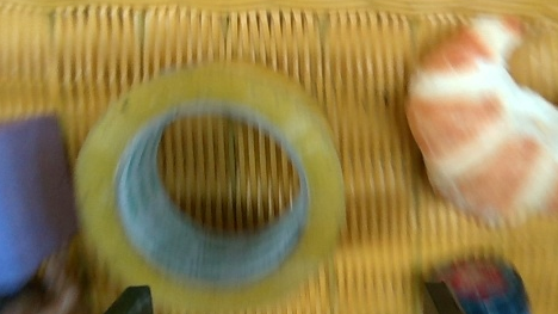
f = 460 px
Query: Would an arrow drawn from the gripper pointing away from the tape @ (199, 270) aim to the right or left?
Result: right
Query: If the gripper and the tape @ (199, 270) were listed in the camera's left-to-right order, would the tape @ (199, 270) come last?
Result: no
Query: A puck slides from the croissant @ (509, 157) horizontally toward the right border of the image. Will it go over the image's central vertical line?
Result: no
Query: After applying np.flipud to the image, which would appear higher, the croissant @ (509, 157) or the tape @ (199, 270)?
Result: the tape
